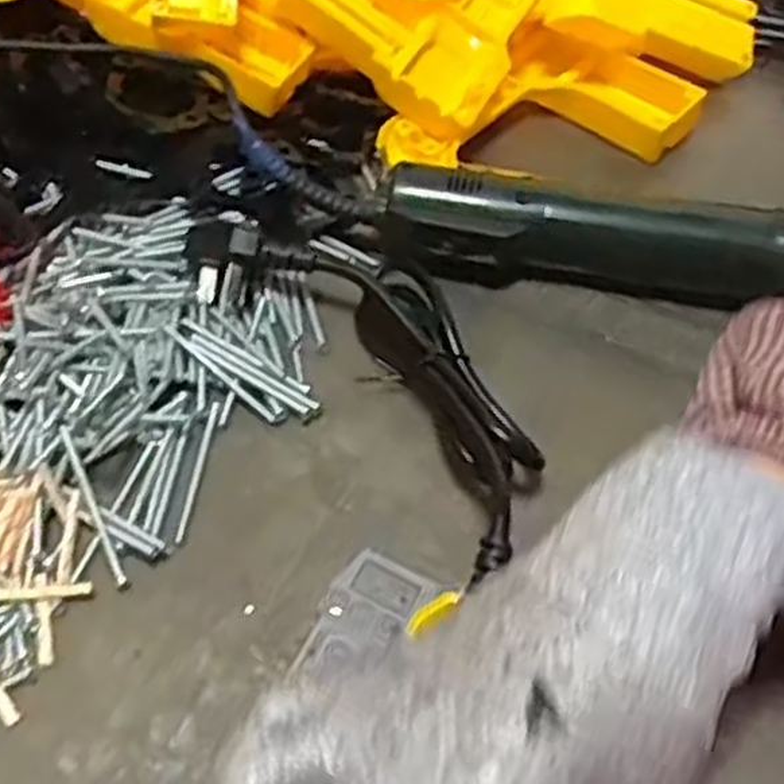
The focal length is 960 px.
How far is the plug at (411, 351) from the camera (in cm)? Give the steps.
Edges: (200, 220), (500, 566)
Physical size ~ 18.9 cm
Size in the image = sqrt((500 - 200)**2 + (566 - 220)**2) = 458 px
Distance from the camera = focal length * physical size / size in the image = 960 * 18.9 / 458 = 39.6 cm
